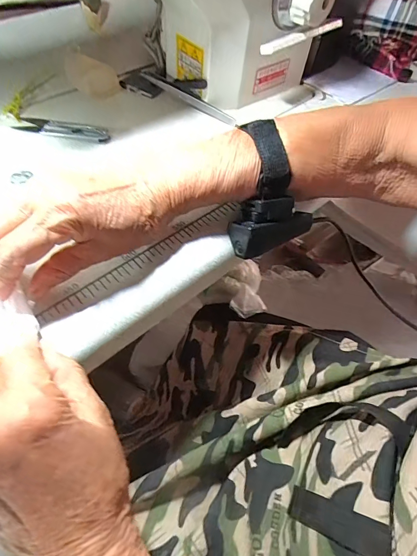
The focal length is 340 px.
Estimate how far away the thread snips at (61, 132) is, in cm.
35.4
